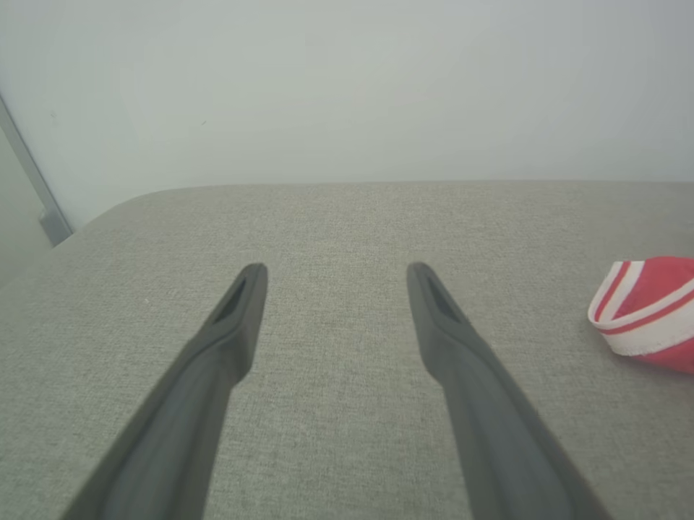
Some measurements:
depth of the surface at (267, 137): 641 mm.
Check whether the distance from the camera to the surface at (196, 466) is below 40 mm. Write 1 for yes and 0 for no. 0
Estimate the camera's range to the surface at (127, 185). 732 mm.
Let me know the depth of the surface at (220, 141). 654 mm.
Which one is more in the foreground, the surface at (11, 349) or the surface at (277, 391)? The surface at (277, 391).
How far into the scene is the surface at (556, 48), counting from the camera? 513 mm.
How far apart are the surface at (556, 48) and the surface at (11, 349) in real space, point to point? 736 mm.
